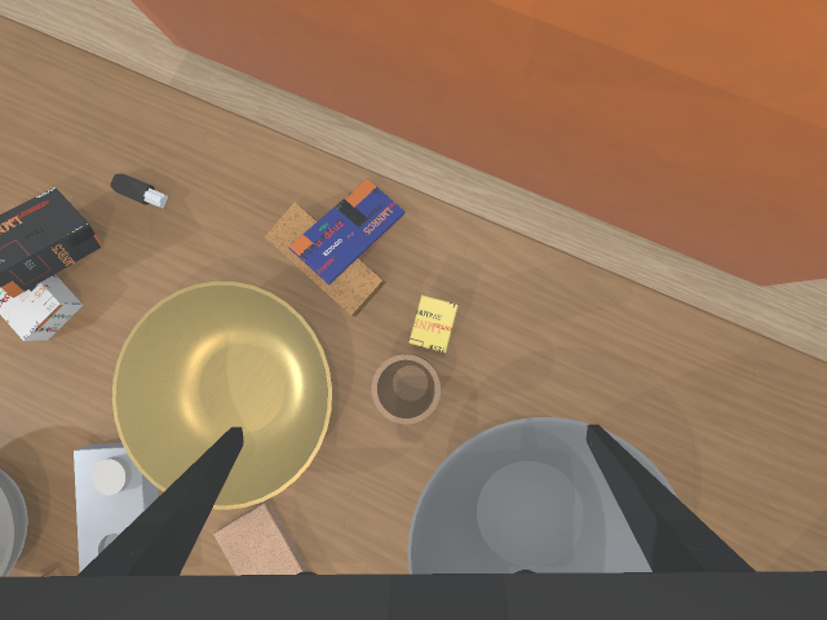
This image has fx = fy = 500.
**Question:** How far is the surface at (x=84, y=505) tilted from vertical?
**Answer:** 90°.

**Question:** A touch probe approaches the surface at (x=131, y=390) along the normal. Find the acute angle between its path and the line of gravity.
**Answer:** 57°.

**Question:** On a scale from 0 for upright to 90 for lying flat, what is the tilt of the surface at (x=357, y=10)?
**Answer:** 0°.

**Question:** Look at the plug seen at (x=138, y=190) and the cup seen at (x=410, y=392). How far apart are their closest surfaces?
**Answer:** 9.2 inches.

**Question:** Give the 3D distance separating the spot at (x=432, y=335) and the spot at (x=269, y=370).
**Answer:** 6.1 inches.

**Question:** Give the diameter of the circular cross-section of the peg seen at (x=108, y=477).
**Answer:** 1.1 inches.

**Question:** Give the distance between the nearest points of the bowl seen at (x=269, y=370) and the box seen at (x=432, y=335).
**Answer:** 2.5 inches.

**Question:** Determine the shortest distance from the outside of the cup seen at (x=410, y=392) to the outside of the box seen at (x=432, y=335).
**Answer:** 0.4 inches.

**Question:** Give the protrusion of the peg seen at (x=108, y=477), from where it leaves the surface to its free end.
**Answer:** 0.3 inches.

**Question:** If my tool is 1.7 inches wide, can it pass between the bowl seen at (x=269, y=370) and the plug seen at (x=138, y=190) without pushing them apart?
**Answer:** Yep.

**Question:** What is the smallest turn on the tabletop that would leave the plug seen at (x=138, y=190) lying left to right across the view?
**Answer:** 23°.

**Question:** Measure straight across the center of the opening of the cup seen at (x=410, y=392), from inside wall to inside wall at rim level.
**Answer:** 1.7 inches.

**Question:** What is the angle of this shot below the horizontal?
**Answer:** 85°.

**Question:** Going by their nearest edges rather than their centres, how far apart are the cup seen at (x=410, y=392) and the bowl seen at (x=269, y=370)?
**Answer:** 1.2 inches.

